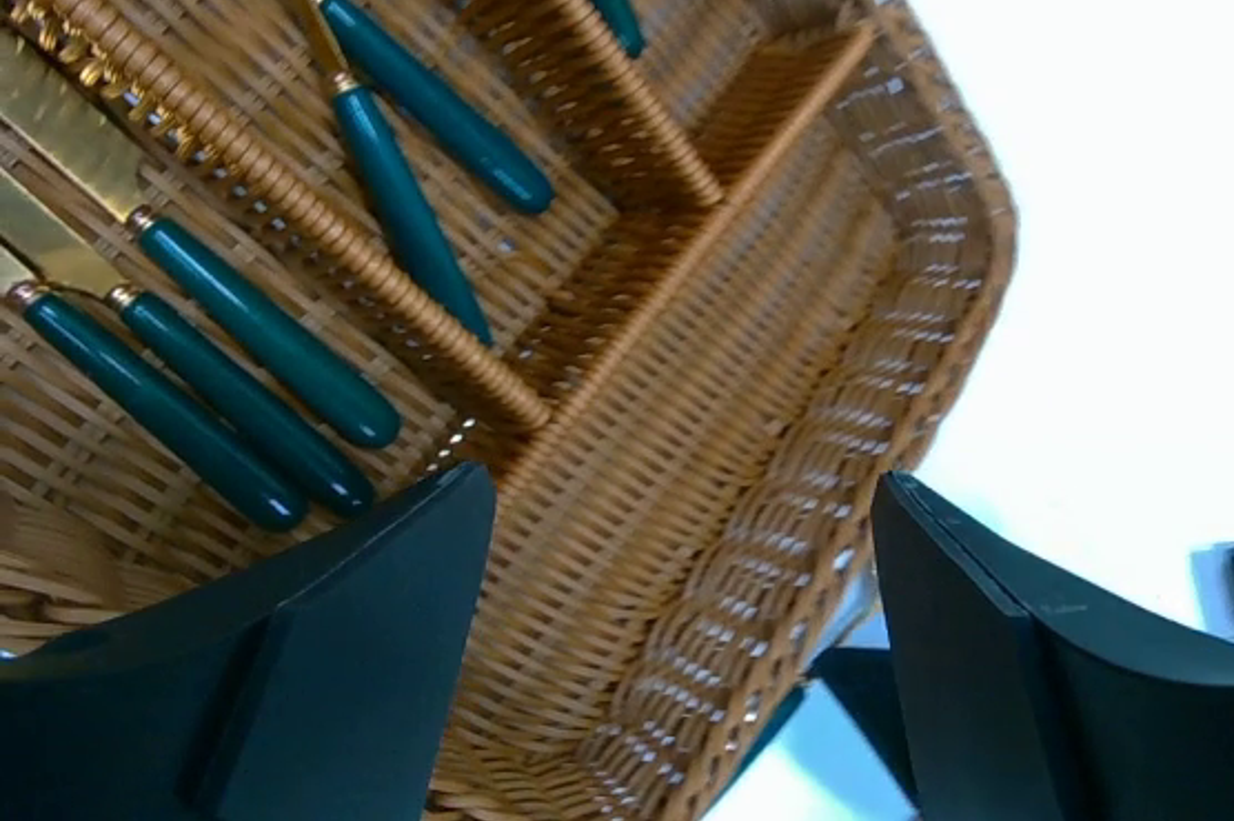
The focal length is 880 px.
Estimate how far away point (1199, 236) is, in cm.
56.9
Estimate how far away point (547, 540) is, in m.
0.295
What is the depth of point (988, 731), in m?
0.088
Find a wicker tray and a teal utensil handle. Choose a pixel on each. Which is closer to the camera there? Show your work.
Wicker tray: pixel (742, 316), depth ≈ 33.5 cm
Teal utensil handle: pixel (278, 342), depth ≈ 22.6 cm
Comparison: 22.6 < 33.5
Closer to the camera: teal utensil handle
